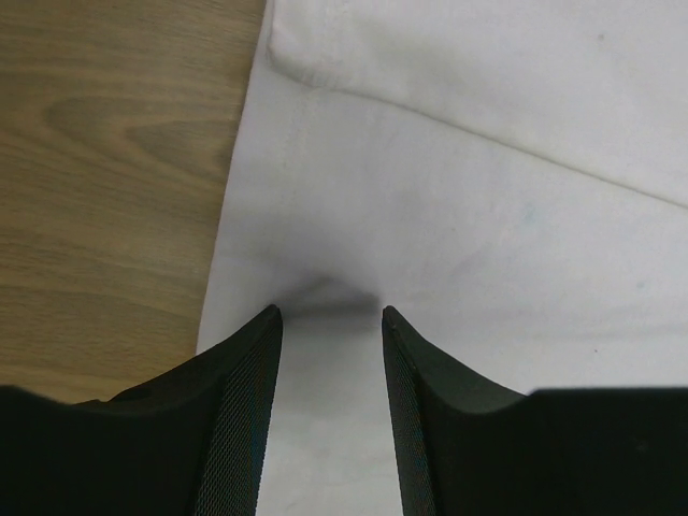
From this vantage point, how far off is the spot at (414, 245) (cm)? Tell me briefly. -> Along the camera's viewing axis, the spot at (414, 245) is 14.3 cm out.
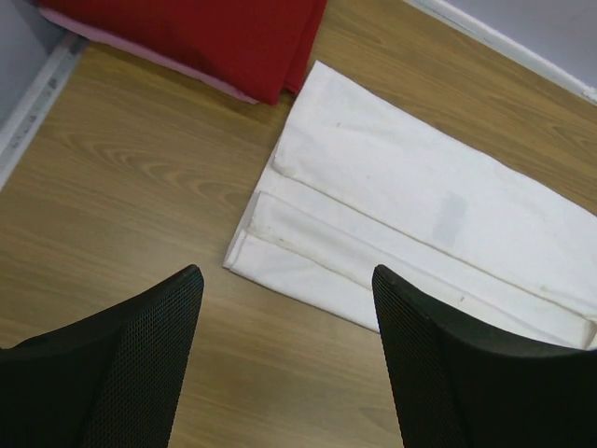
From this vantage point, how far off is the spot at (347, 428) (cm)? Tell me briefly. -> Along the camera's viewing axis, the spot at (347, 428) is 32.4 cm out.
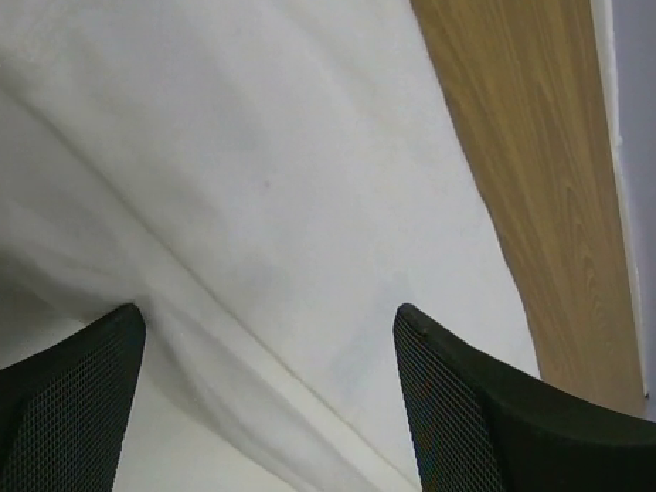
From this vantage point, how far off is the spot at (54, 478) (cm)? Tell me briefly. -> Along the camera's viewing axis, the spot at (54, 478) is 9.3 cm out.
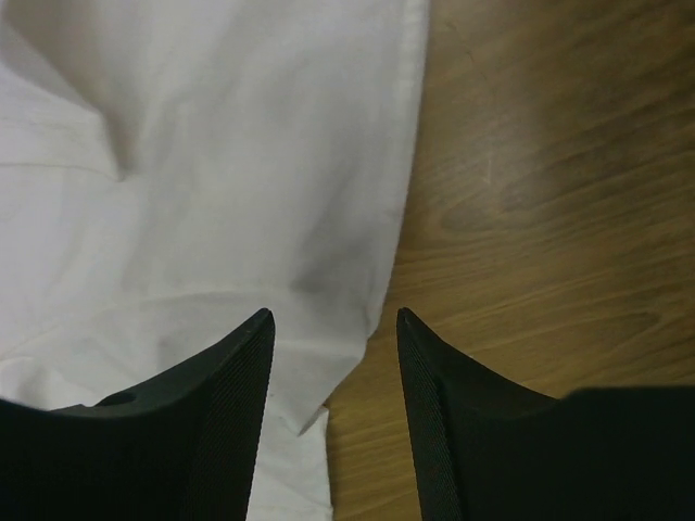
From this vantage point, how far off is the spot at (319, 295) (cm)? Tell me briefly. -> Along the camera's viewing axis, the spot at (319, 295) is 18.6 cm out.
